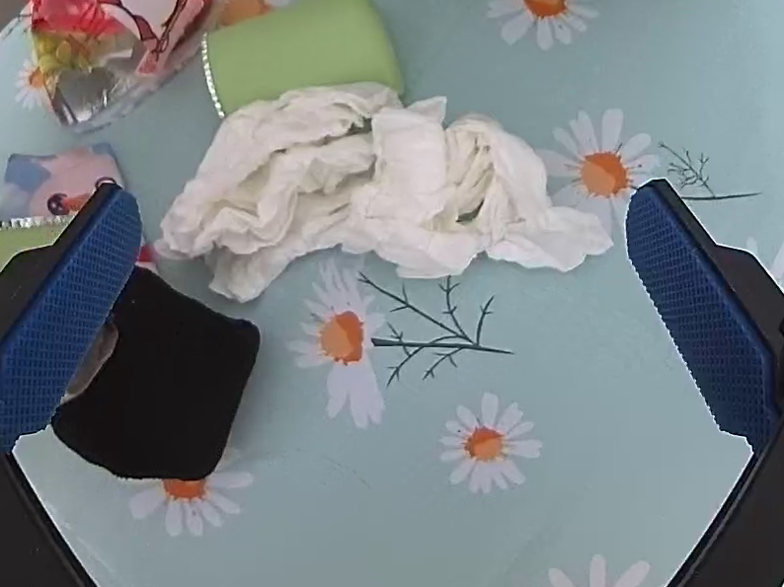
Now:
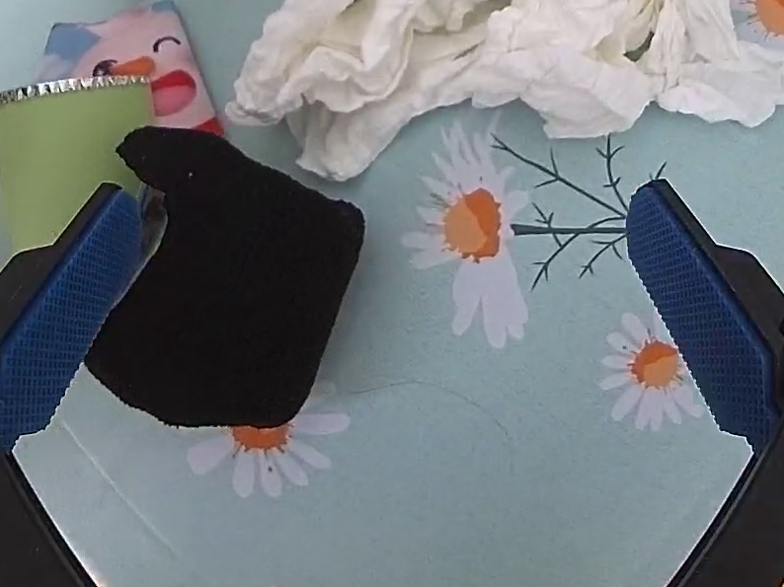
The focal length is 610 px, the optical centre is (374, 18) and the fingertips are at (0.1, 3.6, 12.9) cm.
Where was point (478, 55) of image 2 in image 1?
[345, 215]
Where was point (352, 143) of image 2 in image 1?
[250, 274]
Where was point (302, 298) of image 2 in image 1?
[213, 387]
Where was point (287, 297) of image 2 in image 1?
[202, 386]
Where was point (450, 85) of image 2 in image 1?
[325, 235]
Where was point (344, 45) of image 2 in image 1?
[244, 203]
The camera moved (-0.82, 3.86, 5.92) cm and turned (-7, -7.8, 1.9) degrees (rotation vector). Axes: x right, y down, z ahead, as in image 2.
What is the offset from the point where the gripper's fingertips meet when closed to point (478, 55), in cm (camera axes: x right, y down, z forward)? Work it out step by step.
Match in image 1: (345, 215)
Lens distortion: too large to triangulate
Estimated depth ≈ 18.0 cm
Right of the camera = (x − centre x) × depth / focal length = (478 − 374) × 18.0 / 610 = 3.1 cm
Down from the camera = (y − centre y) × depth / focal length = (55 − 18) × 18.0 / 610 = 1.1 cm
Offset = (right, down, depth) − fingertips = (3.1, 1.1, 18.0) − (0.1, 3.6, 12.9) = (3.0, -2.5, 5.1) cm
Between the fingers? no
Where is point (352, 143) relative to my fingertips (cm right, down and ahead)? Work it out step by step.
Match in image 1: (250, 274)
Lens distortion: too large to triangulate
Estimated depth ≈ 19.6 cm
Right of the camera = (x − centre x) × depth / focal length = (352 − 374) × 19.6 / 610 = -0.7 cm
Down from the camera = (y − centre y) × depth / focal length = (143 − 18) × 19.6 / 610 = 4.0 cm
Offset = (right, down, depth) − fingertips = (-0.7, 4.0, 19.6) − (0.1, 3.6, 12.9) = (-0.8, 0.4, 6.7) cm
Between the fingers? no
